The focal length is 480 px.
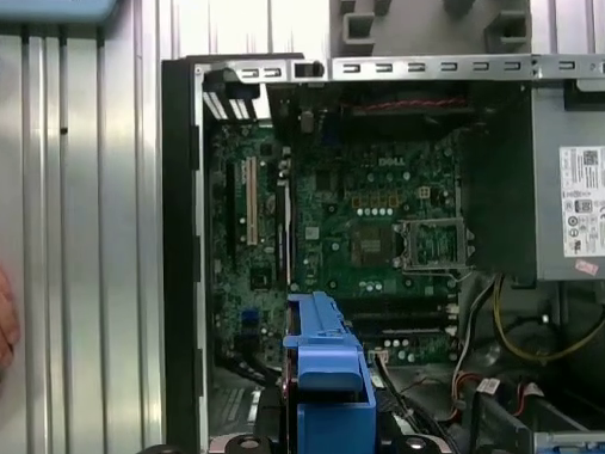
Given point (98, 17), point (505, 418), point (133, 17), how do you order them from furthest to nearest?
point (133, 17), point (98, 17), point (505, 418)

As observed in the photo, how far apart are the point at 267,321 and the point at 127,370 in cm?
15.8

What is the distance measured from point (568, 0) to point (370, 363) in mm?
430

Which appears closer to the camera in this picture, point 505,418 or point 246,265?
point 505,418

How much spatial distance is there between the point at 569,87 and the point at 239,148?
29.0 cm

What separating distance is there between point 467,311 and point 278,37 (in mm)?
343

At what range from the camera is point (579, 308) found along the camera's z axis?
453mm

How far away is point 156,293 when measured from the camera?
0.488 metres

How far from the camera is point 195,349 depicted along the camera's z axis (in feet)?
1.037

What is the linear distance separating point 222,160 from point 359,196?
5.61 inches

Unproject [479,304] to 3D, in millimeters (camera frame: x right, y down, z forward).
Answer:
(174, 76, 468)

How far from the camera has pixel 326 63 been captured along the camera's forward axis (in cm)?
32.2

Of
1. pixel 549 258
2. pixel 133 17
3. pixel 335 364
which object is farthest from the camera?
pixel 133 17

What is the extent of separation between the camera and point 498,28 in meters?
0.471

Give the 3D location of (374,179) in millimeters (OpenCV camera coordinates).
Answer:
(72, -47, 477)

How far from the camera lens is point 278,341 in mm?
469

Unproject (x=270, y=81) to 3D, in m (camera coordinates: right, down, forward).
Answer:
(-0.022, -0.098, 0.320)

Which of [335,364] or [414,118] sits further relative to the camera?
[414,118]

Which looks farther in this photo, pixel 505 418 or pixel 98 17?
pixel 98 17

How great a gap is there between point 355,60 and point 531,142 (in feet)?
0.462

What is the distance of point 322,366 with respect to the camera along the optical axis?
0.419 ft

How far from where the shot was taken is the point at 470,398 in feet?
1.408

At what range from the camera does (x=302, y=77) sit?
322mm
